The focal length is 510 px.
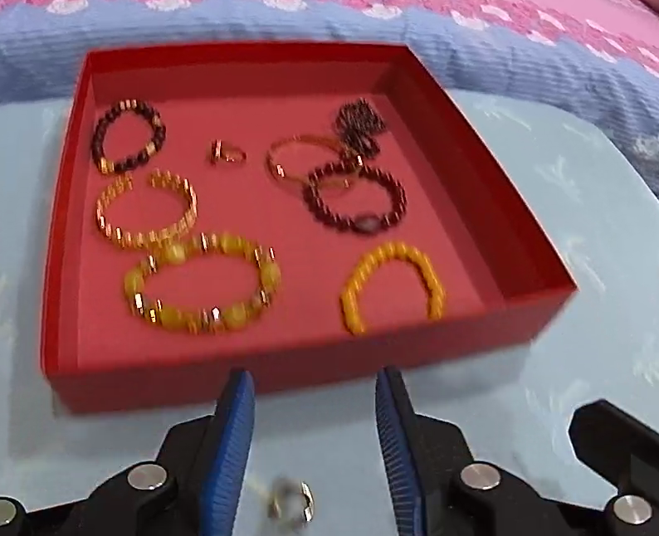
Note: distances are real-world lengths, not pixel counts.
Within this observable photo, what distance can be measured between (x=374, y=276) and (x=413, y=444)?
0.191 metres

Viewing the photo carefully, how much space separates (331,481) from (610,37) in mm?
672

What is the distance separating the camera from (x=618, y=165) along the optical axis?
411mm

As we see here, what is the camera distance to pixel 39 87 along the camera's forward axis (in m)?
0.361

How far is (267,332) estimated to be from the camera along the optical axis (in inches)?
9.73

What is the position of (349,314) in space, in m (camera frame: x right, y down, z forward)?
(0.010, 0.023, 0.255)

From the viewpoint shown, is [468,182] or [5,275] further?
[468,182]

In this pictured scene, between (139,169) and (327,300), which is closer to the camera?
(327,300)

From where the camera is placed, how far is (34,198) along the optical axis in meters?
0.274

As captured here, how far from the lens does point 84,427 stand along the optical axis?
19.9cm

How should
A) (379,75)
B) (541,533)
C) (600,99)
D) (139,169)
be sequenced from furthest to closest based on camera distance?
(600,99) > (379,75) > (139,169) > (541,533)

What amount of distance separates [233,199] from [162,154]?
6.3cm

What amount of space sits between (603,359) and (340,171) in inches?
8.06

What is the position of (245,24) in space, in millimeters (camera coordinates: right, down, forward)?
(-69, -201, 385)

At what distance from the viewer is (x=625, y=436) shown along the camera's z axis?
0.327 ft

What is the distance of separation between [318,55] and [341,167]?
9.7 centimetres

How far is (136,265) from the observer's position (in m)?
0.252

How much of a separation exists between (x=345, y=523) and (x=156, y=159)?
242 mm

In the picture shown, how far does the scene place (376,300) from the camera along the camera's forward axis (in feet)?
0.879

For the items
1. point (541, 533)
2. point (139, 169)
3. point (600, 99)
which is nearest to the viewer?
point (541, 533)

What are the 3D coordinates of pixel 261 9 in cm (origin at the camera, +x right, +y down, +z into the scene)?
(-5.8, -22.4, 40.1)

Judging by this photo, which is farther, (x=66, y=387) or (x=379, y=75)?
(x=379, y=75)

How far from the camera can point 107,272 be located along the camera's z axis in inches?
9.89
